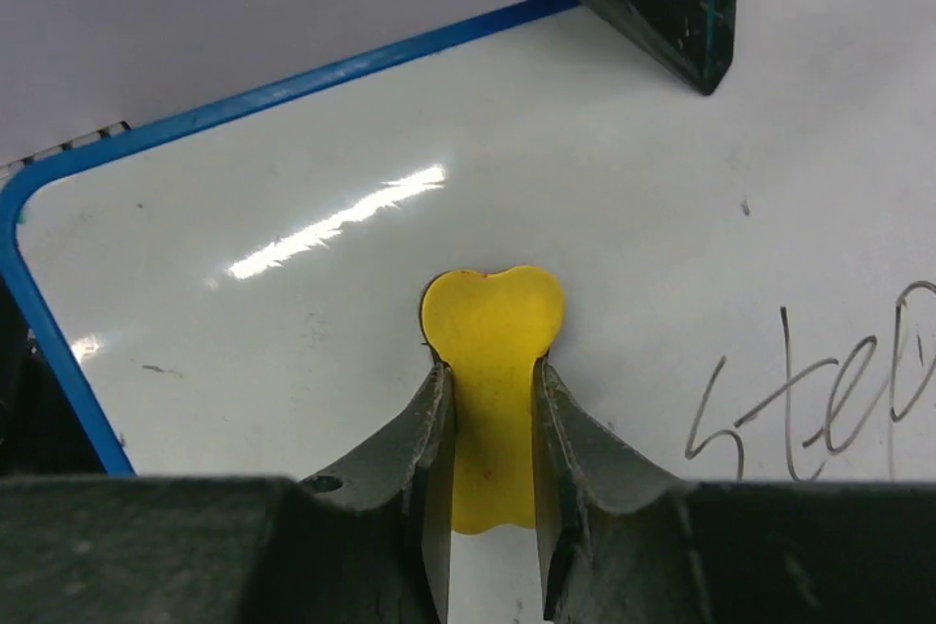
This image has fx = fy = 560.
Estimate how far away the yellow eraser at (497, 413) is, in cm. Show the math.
Real size: about 6.5 cm
Edges: (491, 274), (503, 522)
Size in the image = sqrt((503 - 491)^2 + (522 - 274)^2) = 248 px
Depth = focal length * real size / size in the image = 560 * 6.5 / 248 = 14.7 cm
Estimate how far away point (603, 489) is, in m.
0.071
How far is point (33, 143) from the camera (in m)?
0.440
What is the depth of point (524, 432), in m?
0.145
